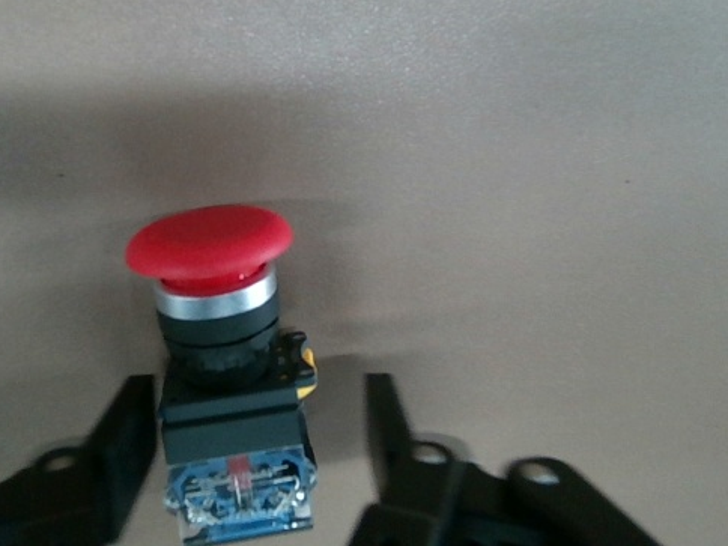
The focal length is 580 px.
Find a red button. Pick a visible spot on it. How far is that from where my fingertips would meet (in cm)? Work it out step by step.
Where the fingertips would meet: pixel (260, 400), depth ≈ 16.4 cm
Red button: pixel (209, 250), depth ≈ 13.3 cm
Ahead = object depth − fingertip depth = 13.3 − 16.4 = -3.1 cm
Right of the fingertips ≈ -0.9 cm
Down from the fingertips ≈ -4.6 cm
Straight-line distance = √(ahead² + right² + down²) = √((-3.1)² + (-0.9)² + (-4.6)²) = 5.6 cm
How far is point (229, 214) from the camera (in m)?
0.151
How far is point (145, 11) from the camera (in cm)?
14.5
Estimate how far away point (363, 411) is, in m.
0.170
